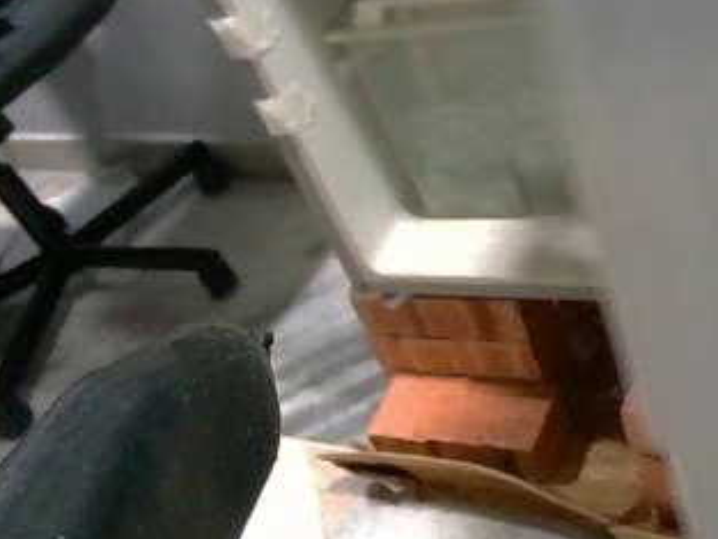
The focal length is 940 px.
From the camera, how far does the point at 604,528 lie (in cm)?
86.2

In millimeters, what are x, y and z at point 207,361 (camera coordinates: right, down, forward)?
(-14, 9, 88)

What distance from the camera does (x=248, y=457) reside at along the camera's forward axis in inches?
3.79

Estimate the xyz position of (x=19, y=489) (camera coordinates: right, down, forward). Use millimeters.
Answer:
(-23, 16, 68)

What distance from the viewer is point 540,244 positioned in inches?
35.29

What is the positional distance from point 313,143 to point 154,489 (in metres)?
0.823

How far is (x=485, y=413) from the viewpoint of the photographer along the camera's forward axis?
3.287 feet

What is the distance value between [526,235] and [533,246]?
20mm

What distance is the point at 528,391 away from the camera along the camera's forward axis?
0.998 m

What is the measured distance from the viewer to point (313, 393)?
4.047 ft

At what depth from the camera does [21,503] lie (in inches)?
2.64

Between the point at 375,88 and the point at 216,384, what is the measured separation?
2.747 feet

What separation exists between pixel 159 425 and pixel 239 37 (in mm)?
765

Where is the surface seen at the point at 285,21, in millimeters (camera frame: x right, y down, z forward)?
(-61, -216, 843)

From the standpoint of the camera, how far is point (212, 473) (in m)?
0.085

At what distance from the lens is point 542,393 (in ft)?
3.243
